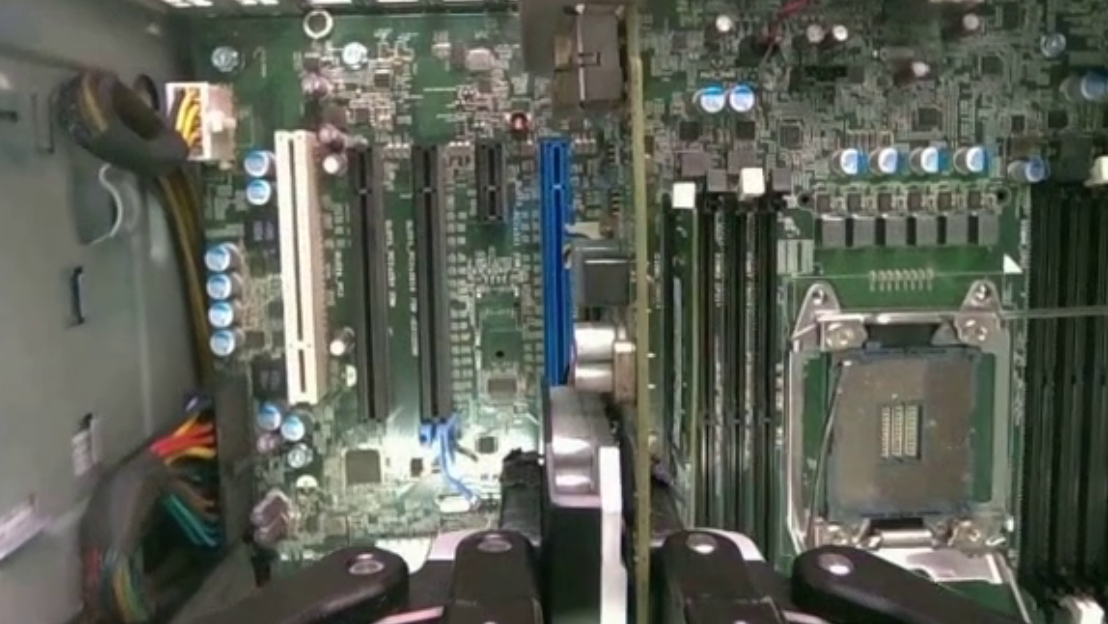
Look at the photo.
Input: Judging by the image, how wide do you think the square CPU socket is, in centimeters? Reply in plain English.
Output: Looks like 4.9cm.
